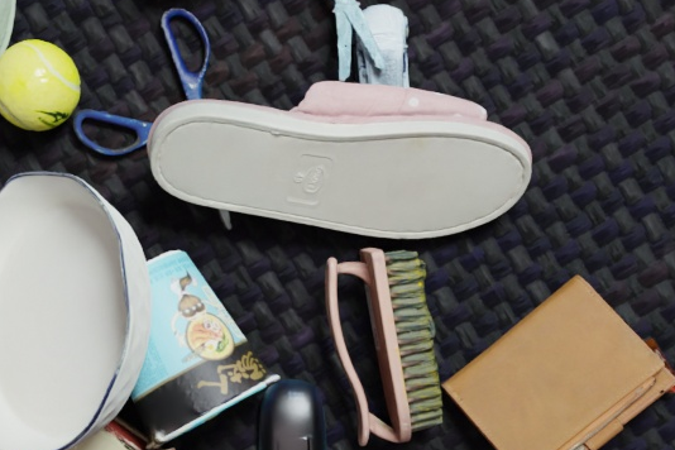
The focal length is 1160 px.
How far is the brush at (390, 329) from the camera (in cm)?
85.5
